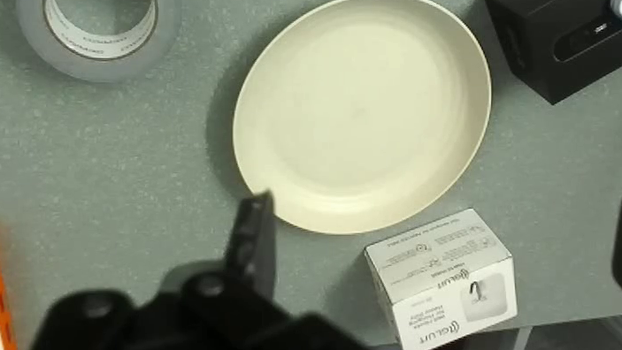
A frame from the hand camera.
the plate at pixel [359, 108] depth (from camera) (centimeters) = 62
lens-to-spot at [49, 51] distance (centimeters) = 49
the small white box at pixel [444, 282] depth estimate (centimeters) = 66
